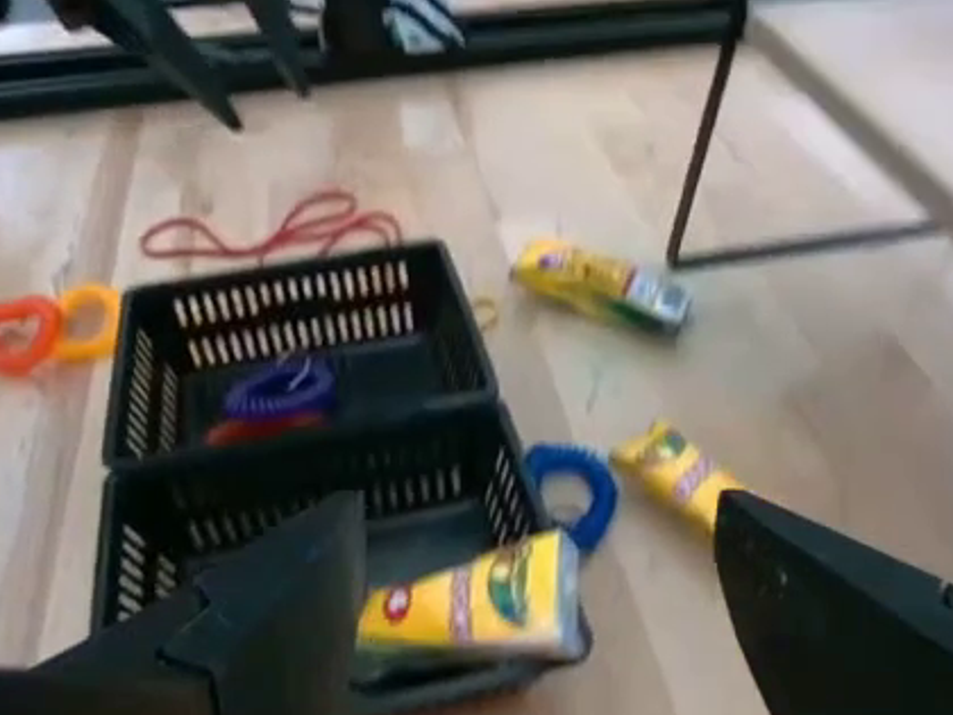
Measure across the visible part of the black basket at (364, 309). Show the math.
True size ≈ 15.6 cm
Edges: (113, 379), (473, 318)
Size in pixels = √((473 - 113)² + (379 - 318)²) = 365 px
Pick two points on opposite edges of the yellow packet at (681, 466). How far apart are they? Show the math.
True size ≈ 2.7 cm
Edges: (658, 498), (696, 448)
Size in pixels = √((696 - 658)² + (498 - 448)²) = 63 px
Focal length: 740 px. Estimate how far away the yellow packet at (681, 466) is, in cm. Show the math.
Depth = focal length × true size / size in pixels = 740 × 2.7 / 63 = 31.7 cm
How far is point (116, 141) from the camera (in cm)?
53.8
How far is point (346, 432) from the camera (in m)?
0.29
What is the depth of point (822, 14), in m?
0.32
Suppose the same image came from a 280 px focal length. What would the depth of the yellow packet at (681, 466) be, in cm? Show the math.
Depth = focal length × true size / size in pixels = 280 × 2.7 / 63 = 12.0 cm
